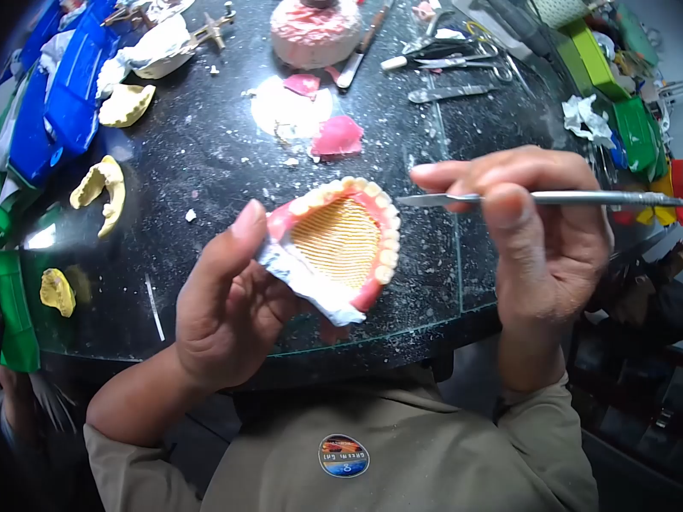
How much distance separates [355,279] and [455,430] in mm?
214

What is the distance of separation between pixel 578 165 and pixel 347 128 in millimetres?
160

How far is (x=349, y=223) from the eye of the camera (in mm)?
138

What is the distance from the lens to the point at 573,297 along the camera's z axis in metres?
0.083

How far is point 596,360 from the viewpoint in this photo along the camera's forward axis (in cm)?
101.6

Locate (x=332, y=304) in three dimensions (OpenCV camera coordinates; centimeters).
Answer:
(-0.4, 2.0, 10.7)

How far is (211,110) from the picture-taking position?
0.175 metres

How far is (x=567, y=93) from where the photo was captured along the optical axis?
22.8 cm

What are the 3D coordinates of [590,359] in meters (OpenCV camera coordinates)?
(1.689, 0.743, 1.078)

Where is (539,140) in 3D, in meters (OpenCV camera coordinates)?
(0.233, -0.138, 0.225)

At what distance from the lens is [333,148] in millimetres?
185

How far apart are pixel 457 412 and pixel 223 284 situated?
0.300 metres

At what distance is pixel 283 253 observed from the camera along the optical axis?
111 millimetres

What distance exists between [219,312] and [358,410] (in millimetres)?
227

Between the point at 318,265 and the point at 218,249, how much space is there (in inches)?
1.91

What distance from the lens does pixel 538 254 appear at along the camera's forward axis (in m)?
0.080

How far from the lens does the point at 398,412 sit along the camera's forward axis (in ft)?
0.880
